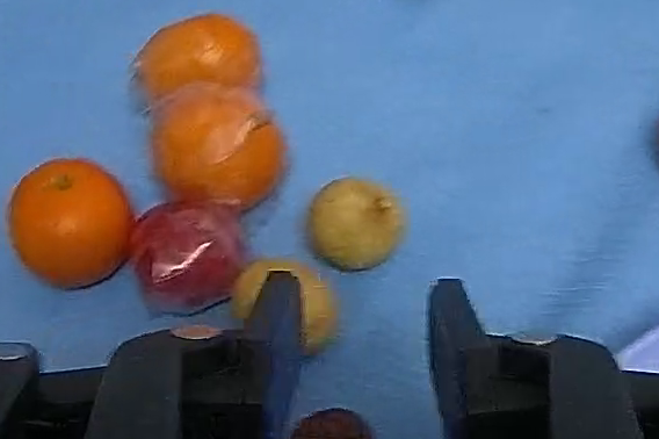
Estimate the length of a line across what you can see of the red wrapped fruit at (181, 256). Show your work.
Real span ≈ 3.2 cm
Edges: (131, 256), (247, 256)
Span in the image = 247 - 131 = 116 px
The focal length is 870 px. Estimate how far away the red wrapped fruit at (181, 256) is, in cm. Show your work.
Depth = focal length · real span / span in the image = 870 · 3.2 / 116 = 24.0 cm
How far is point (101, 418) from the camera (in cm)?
7.6
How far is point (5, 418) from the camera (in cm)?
7.5
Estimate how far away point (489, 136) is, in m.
0.279
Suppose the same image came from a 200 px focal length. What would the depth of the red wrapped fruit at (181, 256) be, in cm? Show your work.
Depth = focal length · real span / span in the image = 200 · 3.2 / 116 = 5.5 cm
